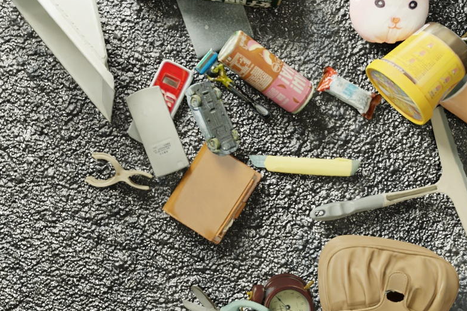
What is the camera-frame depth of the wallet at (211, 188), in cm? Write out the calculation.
Edges: (235, 158), (190, 228)
Actual span across the view ≈ 13.2 cm
Span in pixels = √((235 − 190)² + (228 − 158)²) = 83 px
Focal length ≈ 550 px
Distance from the camera = focal length × actual span ÷ span in pixels = 550 × 13.2 ÷ 83 = 87.5 cm
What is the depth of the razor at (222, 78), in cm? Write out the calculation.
Edges: (196, 64), (271, 114)
Actual span across the view ≈ 14.0 cm
Span in pixels = √((271 − 196)² + (114 − 64)²) = 90 px
Distance from the camera = focal length × actual span ÷ span in pixels = 550 × 14.0 ÷ 90 = 85.6 cm
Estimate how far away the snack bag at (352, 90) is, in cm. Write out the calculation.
Edges: (323, 70), (380, 103)
Actual span across the view ≈ 10.2 cm
Span in pixels = √((380 − 323)² + (103 − 70)²) = 66 px
Distance from the camera = focal length × actual span ÷ span in pixels = 550 × 10.2 ÷ 66 = 85.0 cm
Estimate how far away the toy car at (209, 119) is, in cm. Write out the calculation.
Edges: (197, 82), (228, 154)
Actual span across the view ≈ 12.1 cm
Span in pixels = √((228 − 197)² + (154 − 82)²) = 78 px
Distance from the camera = focal length × actual span ÷ span in pixels = 550 × 12.1 ÷ 78 = 85.3 cm
